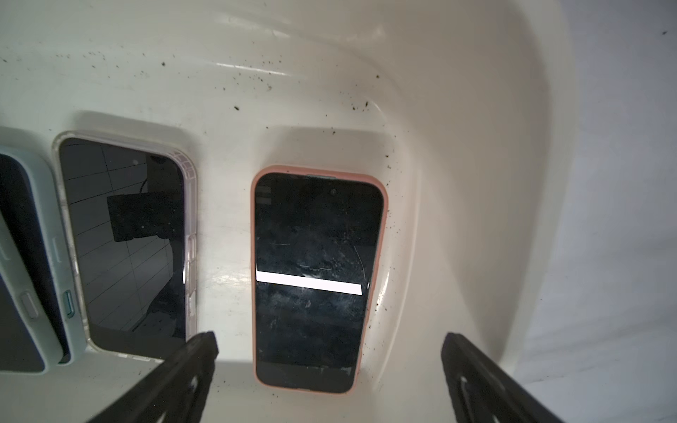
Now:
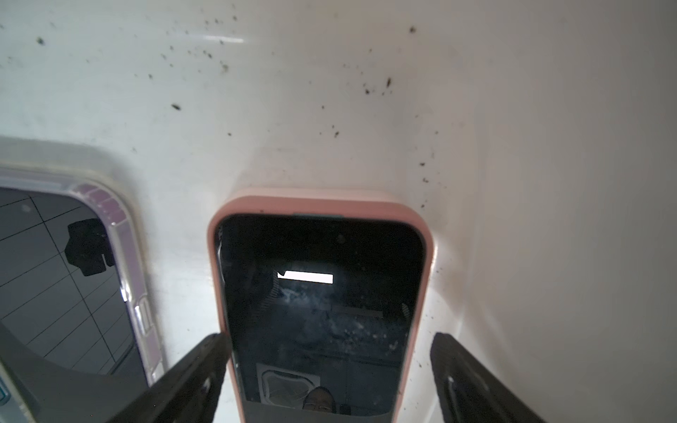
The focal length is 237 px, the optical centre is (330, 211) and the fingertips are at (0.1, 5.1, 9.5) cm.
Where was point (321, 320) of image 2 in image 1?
[318, 250]
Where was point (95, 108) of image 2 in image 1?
[187, 104]
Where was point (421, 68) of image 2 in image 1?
[385, 98]
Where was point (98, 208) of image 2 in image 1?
[181, 166]
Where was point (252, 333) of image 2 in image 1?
[270, 260]
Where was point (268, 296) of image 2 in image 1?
[284, 231]
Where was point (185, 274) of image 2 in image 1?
[223, 222]
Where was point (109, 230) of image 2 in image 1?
[185, 181]
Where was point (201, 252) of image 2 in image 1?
[237, 206]
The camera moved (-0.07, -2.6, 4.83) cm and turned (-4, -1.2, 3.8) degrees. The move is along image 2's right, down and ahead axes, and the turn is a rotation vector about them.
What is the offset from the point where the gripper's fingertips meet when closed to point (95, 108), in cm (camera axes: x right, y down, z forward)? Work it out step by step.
In image 1: (187, 104)
Lens distortion: small
Corrected for the turn = (187, 104) rotated by (4, 1.2, -3.8) degrees = (182, 95)
Parallax in x = 182 - 95 = 87 px
Pixels from centre = 182 - 330 = -148 px
Depth = (focal length * move right - pixels from centre * move ahead) / parallax = (237 * (-0.07) - (-148) * 4.83) / 87 = (-16.59 - (-714.84)) / 87 = 698.25 / 87 = 8.0 cm
Right of the camera: about -8.0 cm
Down from the camera: about -3.3 cm
Offset = (right, down, depth) - fingertips = (-8.0, -3.3, 8.0) - (0.1, 5.1, 9.5) = (-8.1, -8.4, -1.5) cm
Is that point where the fingertips would close? no
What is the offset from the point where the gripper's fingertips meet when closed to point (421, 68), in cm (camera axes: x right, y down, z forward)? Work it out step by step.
In image 1: (385, 98)
Lens distortion: small
Corrected for the turn = (385, 98) rotated by (4, 1.2, -3.8) degrees = (384, 73)
Parallax in x = 384 - 421 = -37 px
Pixels from centre = 384 - 330 = 54 px
Depth = (focal length * move right - pixels from centre * move ahead) / parallax = (237 * (-0.07) - 54 * 4.83) / (-37) = (-16.59 - 260.82) / (-37) = -277.41 / (-37) = 7.5 cm
Right of the camera: about 2.9 cm
Down from the camera: about -4.2 cm
Offset = (right, down, depth) - fingertips = (2.9, -4.2, 7.5) - (0.1, 5.1, 9.5) = (2.8, -9.3, -2.0) cm
Is that point where the fingertips would close? no
